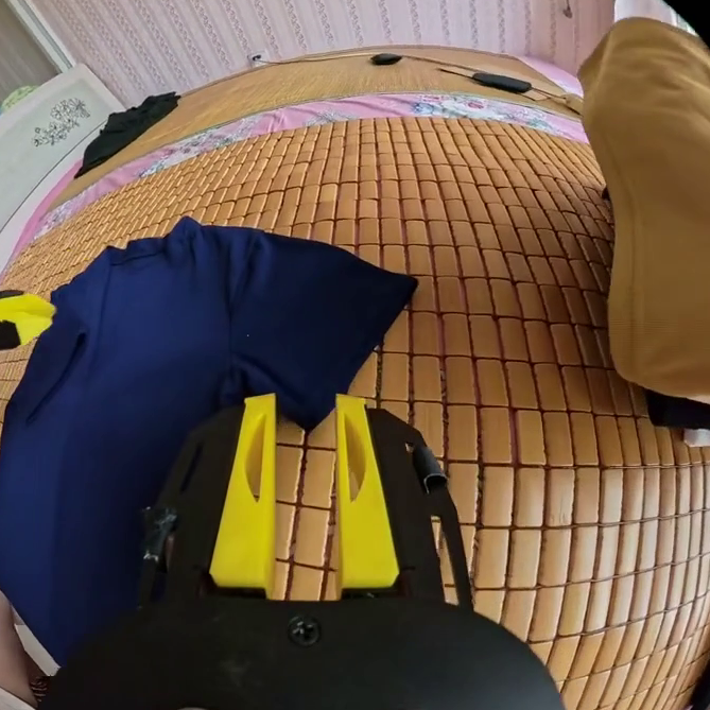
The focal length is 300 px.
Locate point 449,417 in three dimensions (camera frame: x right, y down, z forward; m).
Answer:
(0.057, 0.036, 0.173)

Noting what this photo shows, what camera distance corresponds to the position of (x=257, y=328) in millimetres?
213

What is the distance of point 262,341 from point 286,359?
0.085 feet

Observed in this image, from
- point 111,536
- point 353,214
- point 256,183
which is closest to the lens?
point 111,536

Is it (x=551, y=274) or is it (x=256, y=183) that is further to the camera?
(x=256, y=183)

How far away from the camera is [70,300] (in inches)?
10.45

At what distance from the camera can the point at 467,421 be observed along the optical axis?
0.17 m

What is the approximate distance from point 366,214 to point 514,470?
237 mm

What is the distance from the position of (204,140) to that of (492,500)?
70.8 cm

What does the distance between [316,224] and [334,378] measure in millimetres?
160

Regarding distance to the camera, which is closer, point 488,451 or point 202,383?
point 488,451

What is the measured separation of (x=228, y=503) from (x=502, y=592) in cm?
15.9

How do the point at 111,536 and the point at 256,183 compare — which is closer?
the point at 111,536

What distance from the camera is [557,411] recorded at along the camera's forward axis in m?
0.17

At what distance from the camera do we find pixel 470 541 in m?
0.14

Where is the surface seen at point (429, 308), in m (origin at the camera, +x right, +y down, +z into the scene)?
(0.053, -0.034, 0.212)

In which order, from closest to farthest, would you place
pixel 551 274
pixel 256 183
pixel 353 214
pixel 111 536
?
pixel 111 536 < pixel 551 274 < pixel 353 214 < pixel 256 183

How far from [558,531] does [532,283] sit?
6.89 inches

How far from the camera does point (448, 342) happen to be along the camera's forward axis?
0.20 metres

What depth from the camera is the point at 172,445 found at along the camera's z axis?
178mm

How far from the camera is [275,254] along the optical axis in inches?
9.55

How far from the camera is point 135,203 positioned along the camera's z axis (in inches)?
15.42

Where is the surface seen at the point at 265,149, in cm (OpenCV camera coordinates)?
(-11.7, -30.8, 37.4)
